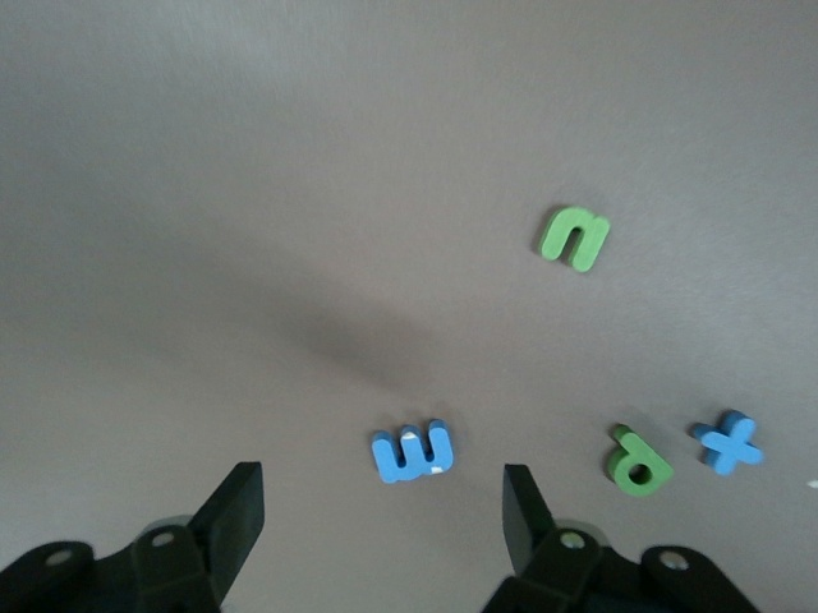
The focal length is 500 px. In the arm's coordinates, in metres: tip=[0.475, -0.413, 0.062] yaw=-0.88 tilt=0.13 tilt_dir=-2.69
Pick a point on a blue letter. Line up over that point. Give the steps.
Blue letter: at (412, 454)
Where the gripper would land: (396, 408)
Error right in the image ≈ 0.008 m
Error up in the image ≈ -0.021 m
Image right, in the arm's axes = (cos(yaw), sin(yaw)) = (cos(-0.88), sin(-0.88)) = (0.637, -0.771)
Image up, in the arm's axes = (-sin(yaw), cos(yaw)) = (0.771, 0.637)
Move = error right · image right + error up · image up = 0.008 · (0.637, -0.771) + (-0.021) · (0.771, 0.637) = (-0.011, -0.020) m
Target = tip + move = (0.475, -0.413) + (-0.011, -0.020) = (0.464, -0.433) m
Distance to move = √((-0.011)² + (-0.020)²) = 0.023 m
Lined up before the move (within 0.02 m)? 0.023 ≥ 0.02, so no
